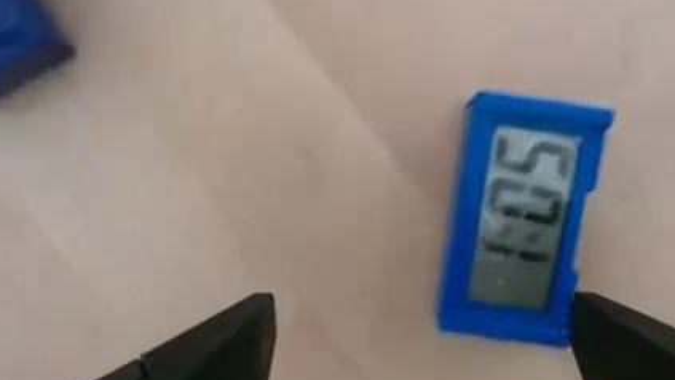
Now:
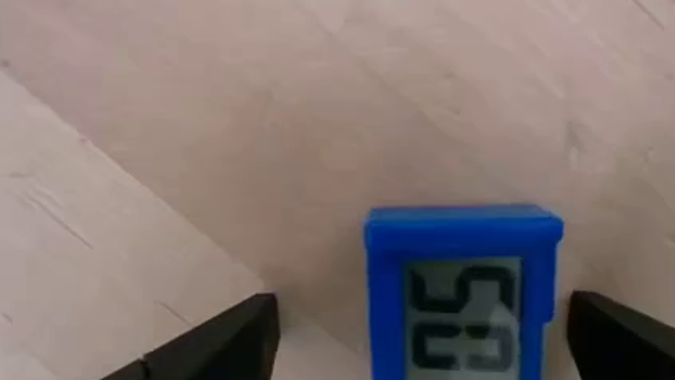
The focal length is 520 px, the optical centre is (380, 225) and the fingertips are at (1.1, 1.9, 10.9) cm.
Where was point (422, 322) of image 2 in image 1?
[499, 178]
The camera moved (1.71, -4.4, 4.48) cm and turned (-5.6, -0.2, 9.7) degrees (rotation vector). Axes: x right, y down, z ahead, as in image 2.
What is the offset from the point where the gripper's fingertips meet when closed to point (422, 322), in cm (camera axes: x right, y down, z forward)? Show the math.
Same point in image 1: (499, 178)
Lens distortion: small
Corrected for the turn = (499, 178) rotated by (5.6, 0.2, -9.7) degrees = (489, 106)
Parallax in y = 106 - 322 = -216 px
Pixels from centre = 106 - 225 = -119 px
Depth = (focal length * move down - pixels from centre * move ahead) / parallax = (520 * (-4.4) - (-119) * 4.48) / (-216) = (-2288 - (-533.12)) / (-216) = -1754.88 / (-216) = 8.1 cm
Right of the camera = (x - centre x) * depth / focal length = (422 - 380) * 8.1 / 520 = 0.7 cm
Down from the camera = (y - centre y) * depth / focal length = (322 - 225) * 8.1 / 520 = 1.5 cm
Offset = (right, down, depth) - fingertips = (0.7, 1.5, 8.1) - (1.1, 1.9, 10.9) = (-0.4, -0.4, -2.8) cm
Between the fingers? maybe
